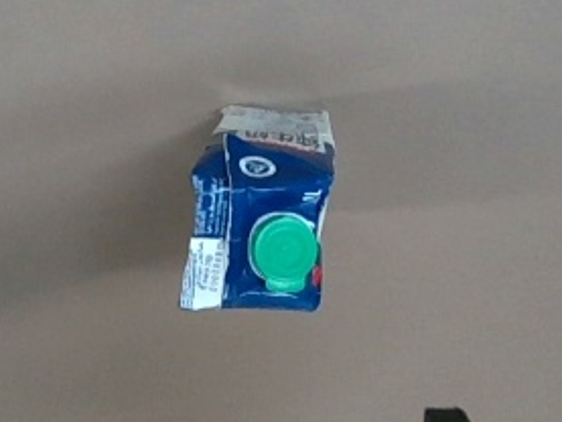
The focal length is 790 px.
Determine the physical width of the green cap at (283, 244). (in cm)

The green cap at (283, 244): about 3.1 cm.

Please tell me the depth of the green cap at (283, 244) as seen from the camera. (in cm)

Its depth is about 36.6 cm.

